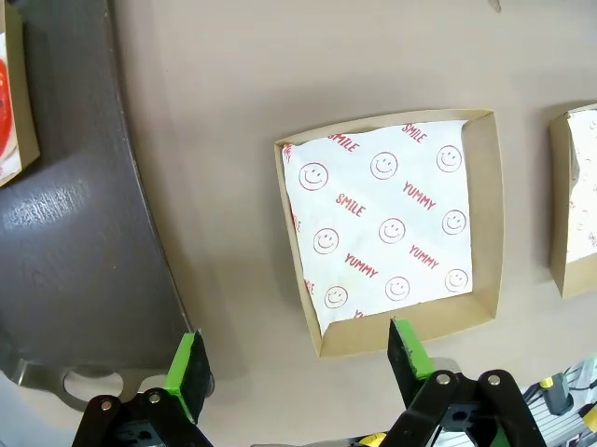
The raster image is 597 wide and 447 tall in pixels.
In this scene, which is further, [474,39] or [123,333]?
[123,333]

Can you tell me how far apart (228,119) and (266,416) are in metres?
0.253

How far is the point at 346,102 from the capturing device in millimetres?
198

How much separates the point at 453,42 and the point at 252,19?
0.131 m

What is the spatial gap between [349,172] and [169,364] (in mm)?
213

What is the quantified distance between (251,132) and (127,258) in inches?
5.08

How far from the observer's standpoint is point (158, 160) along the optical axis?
21.0 centimetres

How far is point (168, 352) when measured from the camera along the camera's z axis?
253 millimetres

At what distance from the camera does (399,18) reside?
7.05 inches

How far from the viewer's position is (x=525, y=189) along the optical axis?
0.209m

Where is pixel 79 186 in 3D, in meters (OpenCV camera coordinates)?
(-0.160, -0.030, 0.212)

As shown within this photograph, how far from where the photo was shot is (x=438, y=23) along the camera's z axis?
17.9 cm

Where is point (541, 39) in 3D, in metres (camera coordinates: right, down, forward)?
(0.181, -0.140, 0.175)

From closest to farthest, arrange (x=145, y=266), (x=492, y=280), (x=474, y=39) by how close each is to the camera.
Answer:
(x=474, y=39)
(x=492, y=280)
(x=145, y=266)

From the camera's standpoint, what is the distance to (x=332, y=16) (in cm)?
18.1

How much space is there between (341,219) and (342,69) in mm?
96

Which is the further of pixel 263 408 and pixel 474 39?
pixel 263 408

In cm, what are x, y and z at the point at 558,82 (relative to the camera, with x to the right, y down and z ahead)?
(19.7, -11.0, 18.3)

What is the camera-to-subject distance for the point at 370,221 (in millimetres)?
219

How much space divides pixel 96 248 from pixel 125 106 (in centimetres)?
10.8

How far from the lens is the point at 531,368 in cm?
26.0

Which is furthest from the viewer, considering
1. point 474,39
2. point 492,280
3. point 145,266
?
point 145,266

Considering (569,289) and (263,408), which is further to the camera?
(263,408)
